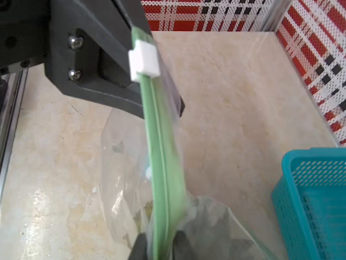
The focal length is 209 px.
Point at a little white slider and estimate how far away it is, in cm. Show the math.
Pixel: (143, 59)
Opposite edges: (139, 39), (145, 75)
Size in the image = √((145 − 139)² + (75 − 39)²) = 36 px
Real size ≈ 1.6 cm
Distance from the camera = focal length × real size / size in the image = 209 × 1.6 / 36 = 9.3 cm
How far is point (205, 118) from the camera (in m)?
0.487
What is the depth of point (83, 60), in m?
0.123
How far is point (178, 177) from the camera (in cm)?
8.8
